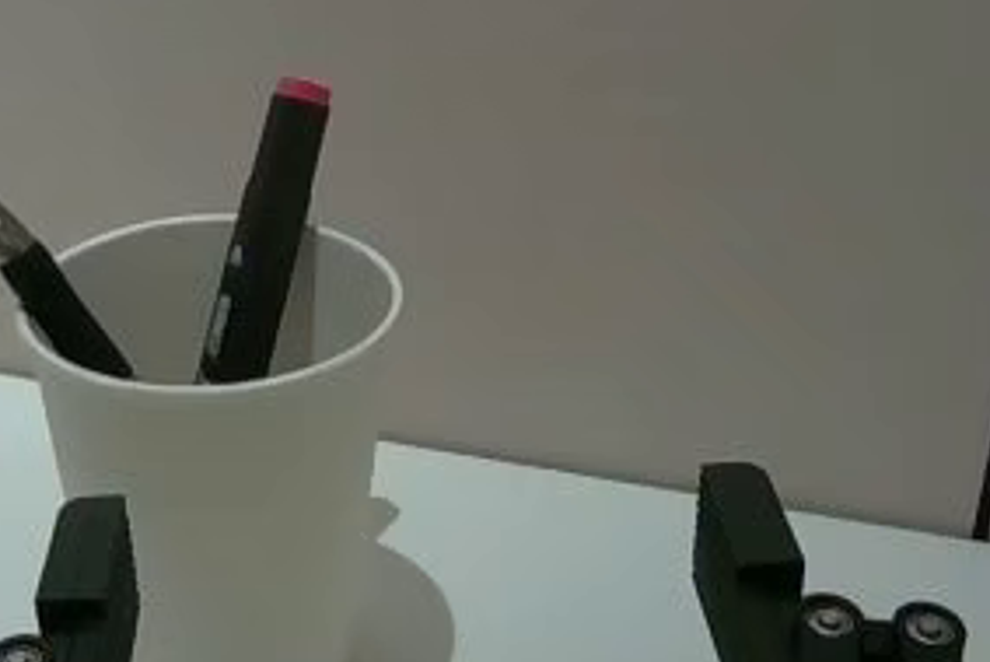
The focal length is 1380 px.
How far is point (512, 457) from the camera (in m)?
0.45
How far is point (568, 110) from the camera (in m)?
0.40
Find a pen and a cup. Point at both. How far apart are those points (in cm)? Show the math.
Pen: pixel (33, 274), depth ≈ 30.9 cm
Cup: pixel (243, 481), depth ≈ 28.9 cm
Offset in the image plane ≈ 6.4 cm
Depth offset = 30.9 − 28.9 = 2.0 cm
Distance = √(offset in the image plane² + depth offset²) = √(6.4² + 2.0²) = 6.7 cm
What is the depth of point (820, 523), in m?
0.42
